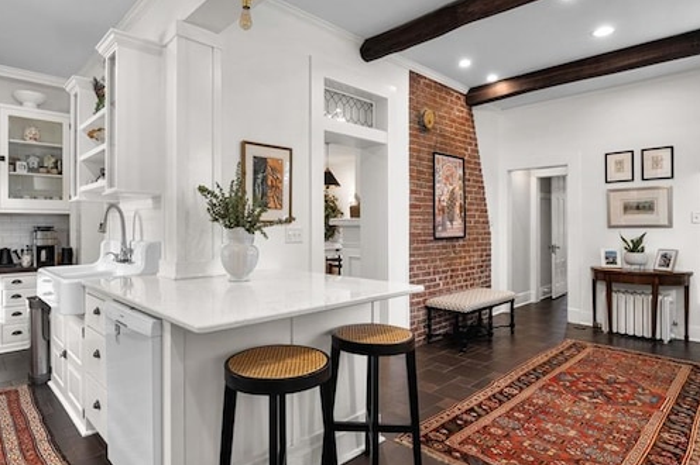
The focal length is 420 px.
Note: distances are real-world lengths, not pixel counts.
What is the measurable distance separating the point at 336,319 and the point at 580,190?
4.43 meters

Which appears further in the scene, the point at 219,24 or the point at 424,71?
the point at 424,71

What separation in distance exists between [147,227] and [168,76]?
3.41 feet

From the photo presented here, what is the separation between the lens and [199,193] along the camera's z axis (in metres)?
2.62

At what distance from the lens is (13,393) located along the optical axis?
2818 millimetres

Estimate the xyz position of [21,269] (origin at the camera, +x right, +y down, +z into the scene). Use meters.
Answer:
(-3.17, 0.36, 3.83)

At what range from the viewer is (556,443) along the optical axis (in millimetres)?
2408

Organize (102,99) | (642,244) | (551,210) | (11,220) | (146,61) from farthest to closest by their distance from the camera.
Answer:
(551,210) > (642,244) > (11,220) > (102,99) > (146,61)

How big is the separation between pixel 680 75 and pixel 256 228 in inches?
195

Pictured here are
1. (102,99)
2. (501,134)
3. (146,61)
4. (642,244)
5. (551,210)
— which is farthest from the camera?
(551,210)

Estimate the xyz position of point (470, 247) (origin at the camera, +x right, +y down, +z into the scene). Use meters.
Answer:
(1.47, 0.18, 5.26)

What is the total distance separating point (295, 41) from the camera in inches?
128

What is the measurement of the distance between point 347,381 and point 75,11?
3253mm

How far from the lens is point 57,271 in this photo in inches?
114

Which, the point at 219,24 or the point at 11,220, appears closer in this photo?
the point at 219,24

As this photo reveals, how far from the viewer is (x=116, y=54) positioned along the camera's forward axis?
8.15ft

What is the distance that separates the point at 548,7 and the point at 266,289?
3062 millimetres

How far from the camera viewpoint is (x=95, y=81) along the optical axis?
3198 mm

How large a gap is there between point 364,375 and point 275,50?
7.85ft

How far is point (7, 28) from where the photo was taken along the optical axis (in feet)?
10.4

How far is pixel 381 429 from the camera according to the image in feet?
6.36

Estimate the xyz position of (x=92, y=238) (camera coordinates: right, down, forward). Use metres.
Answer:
(-2.52, 0.06, 3.92)

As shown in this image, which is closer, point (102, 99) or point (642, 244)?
point (102, 99)
